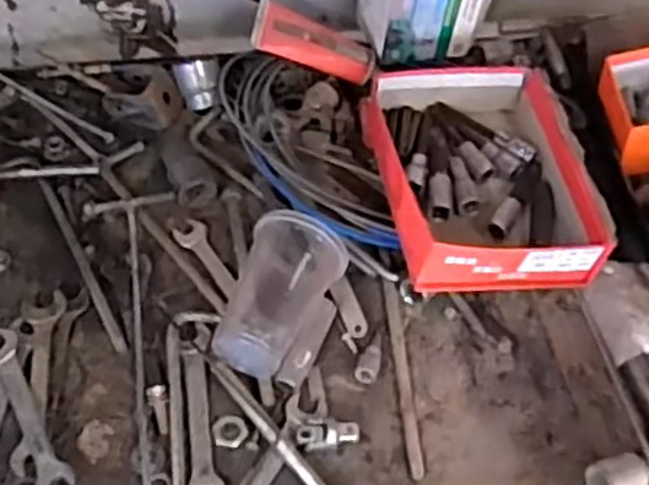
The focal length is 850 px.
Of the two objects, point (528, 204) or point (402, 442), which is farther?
point (528, 204)

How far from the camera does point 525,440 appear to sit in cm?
63.3

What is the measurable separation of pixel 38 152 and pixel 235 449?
0.332 meters

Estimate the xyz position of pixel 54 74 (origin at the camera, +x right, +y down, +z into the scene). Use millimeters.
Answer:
(-252, -157, 803)

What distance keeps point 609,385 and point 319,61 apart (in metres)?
0.393

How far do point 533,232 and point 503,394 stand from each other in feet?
0.480

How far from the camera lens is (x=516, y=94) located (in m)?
0.803

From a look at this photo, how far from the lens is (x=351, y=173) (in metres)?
0.782

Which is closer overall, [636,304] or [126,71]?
[636,304]

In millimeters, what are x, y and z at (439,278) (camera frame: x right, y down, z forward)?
(89, 28, 659)

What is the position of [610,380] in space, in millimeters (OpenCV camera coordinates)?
(223, 107, 659)

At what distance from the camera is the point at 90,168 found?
74.6 cm

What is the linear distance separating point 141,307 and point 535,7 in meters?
0.530

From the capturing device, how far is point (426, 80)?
78.6cm

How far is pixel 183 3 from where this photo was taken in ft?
2.754

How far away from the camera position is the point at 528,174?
2.477ft

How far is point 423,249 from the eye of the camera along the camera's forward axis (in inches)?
25.45

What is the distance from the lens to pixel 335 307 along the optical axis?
678mm

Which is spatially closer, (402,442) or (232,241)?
(402,442)

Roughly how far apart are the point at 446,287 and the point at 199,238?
8.29 inches

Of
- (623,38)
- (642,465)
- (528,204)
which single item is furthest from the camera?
(623,38)

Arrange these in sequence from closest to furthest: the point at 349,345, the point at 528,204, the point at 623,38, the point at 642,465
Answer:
the point at 642,465
the point at 349,345
the point at 528,204
the point at 623,38

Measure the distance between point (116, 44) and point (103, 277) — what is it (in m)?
0.290
